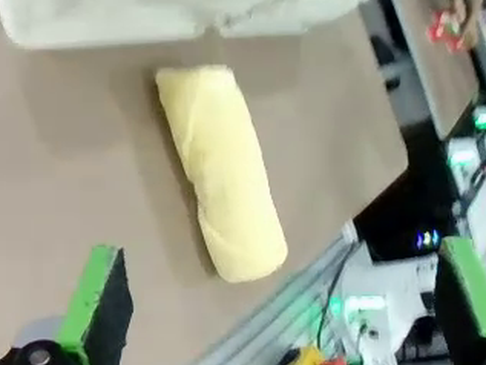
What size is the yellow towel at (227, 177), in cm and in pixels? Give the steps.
Real span ≈ 21.1 cm
Endpoints: (193, 69), (259, 278)
Span in pixels = √((259 − 193)² + (278 − 69)²) = 219 px
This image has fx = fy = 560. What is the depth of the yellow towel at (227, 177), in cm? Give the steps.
Distance from the camera = focal length × real span ÷ span in pixels = 560 × 21.1 ÷ 219 = 54.0 cm
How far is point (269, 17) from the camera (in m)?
0.703
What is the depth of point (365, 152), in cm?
97.0
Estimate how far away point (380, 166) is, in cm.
101.6
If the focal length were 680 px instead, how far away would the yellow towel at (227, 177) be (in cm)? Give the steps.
Distance from the camera = focal length × real span ÷ span in pixels = 680 × 21.1 ÷ 219 = 65.5 cm
